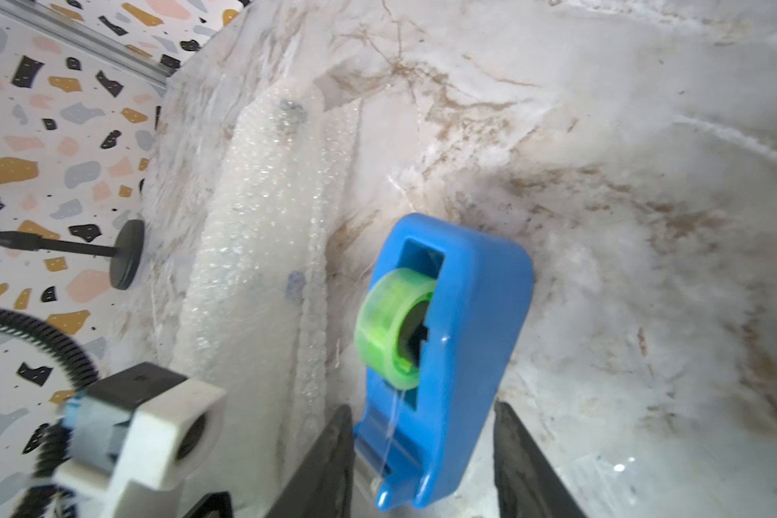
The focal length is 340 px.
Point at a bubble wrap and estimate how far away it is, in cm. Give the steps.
Position in the image: (241, 296)
Edge pixels: (186, 293), (326, 308)
Span in the image = √((326 - 186)² + (308 - 293)²) = 141 px
True span ≈ 9.0 cm
Depth = focal length × true span / span in the image = 340 × 9.0 / 141 = 21.7 cm
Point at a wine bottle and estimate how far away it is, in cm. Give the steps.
Position in the image: (285, 151)
Edge pixels: (186, 292), (326, 308)
Span in the image = √((326 - 186)² + (308 - 292)²) = 141 px
True span ≈ 9.0 cm
Depth = focal length × true span / span in the image = 340 × 9.0 / 141 = 21.7 cm
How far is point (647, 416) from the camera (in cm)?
12.3
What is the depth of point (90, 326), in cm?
62.1
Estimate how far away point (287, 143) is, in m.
0.24
